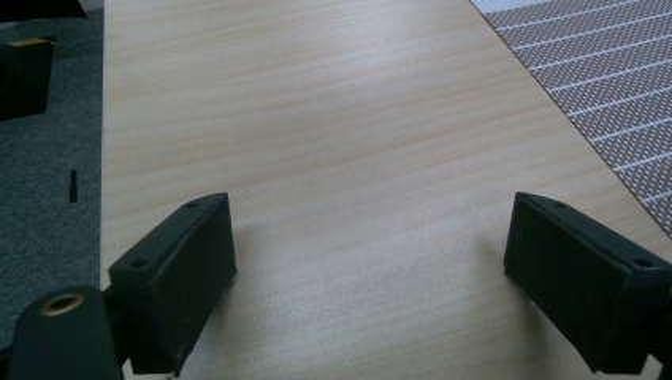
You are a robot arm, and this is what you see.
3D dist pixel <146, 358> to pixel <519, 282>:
9 cm
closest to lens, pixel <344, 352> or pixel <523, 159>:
pixel <344, 352>
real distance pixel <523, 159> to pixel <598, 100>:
5 cm
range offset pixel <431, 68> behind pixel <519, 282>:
5 cm
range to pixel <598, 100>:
13 cm
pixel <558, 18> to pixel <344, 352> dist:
17 cm
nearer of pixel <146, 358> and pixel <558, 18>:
pixel <146, 358>
